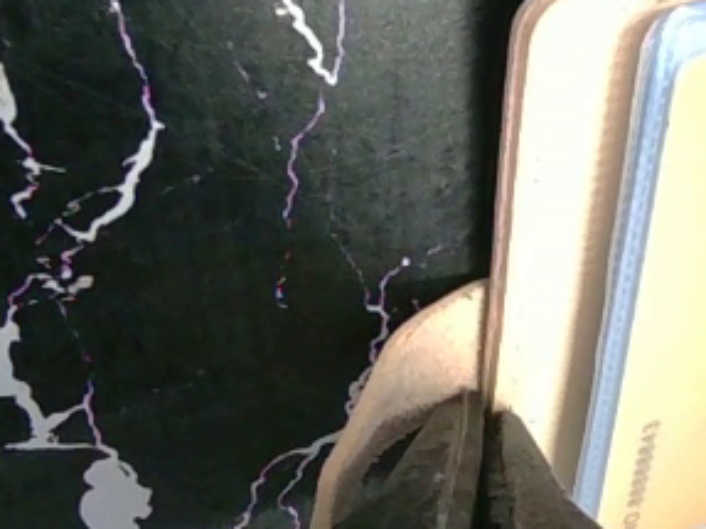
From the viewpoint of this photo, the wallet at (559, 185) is 12.2 cm away.
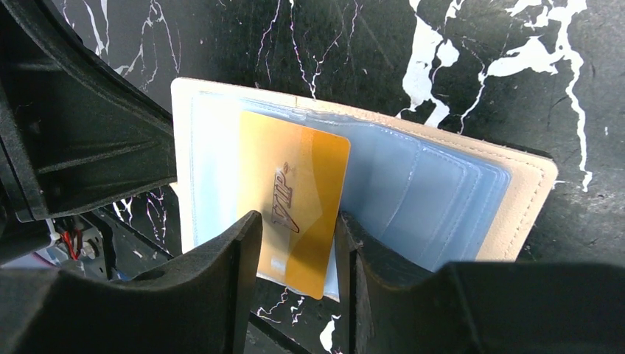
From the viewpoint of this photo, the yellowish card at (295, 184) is 14.1 cm away.
